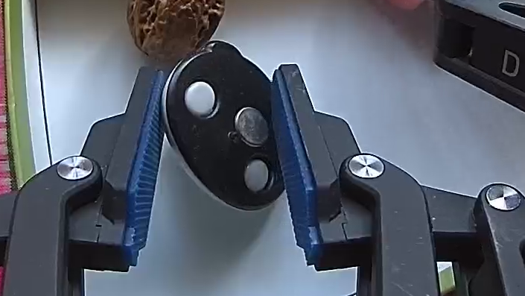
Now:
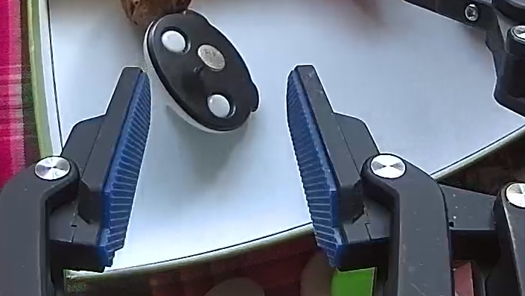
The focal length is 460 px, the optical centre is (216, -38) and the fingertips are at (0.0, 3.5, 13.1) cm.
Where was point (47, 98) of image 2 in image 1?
[34, 144]
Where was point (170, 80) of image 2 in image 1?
[193, 151]
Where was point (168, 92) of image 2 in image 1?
[189, 166]
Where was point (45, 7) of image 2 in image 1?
[33, 28]
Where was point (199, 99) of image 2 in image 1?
[231, 173]
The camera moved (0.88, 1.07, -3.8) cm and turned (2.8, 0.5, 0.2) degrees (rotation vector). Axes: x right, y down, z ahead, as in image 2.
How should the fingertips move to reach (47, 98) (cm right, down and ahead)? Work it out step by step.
Same point in image 1: (34, 144)
Lens distortion: too large to triangulate
Estimated depth ≈ 13.7 cm
Right of the camera ≈ -5.5 cm
Down from the camera ≈ 4.4 cm
From the fingertips = (right, down, depth) − fingertips = (-5.5, 4.4, 13.7) − (0.0, 3.5, 13.1) = (-5.5, 0.9, 0.6) cm
Between the fingers? no
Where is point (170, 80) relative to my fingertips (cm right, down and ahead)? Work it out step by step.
Same point in image 1: (193, 151)
Lens distortion: noticeable, but triangulation still works here
Without the rotation = (193, 151) rotated by (-2.8, -0.5, -0.2) degrees = (189, 178)
Shift in y = 178 − 80 = 98 px
Pixels from centre = 178 − (-38) = 216 px
Depth = (focal length × move down − pixels from centre × move ahead) ÷ shift = (460 × 1.07 − 216 × (-3.8)) ÷ 98 = (492.2 − (-820.8)) ÷ 98 = 1313 ÷ 98 = 13.4 cm
Right of the camera = (x − centre x) × depth ÷ focal length = (170 − 216) × 13.4 ÷ 460 = -1.3 cm
Down from the camera = (y − centre y) × depth ÷ focal length = (80 − (-38)) × 13.4 ÷ 460 = 3.4 cm
From the fingertips = (right, down, depth) − fingertips = (-1.3, 3.4, 13.4) − (0.0, 3.5, 13.1) = (-1.3, -0.1, 0.3) cm
Between the fingers? yes
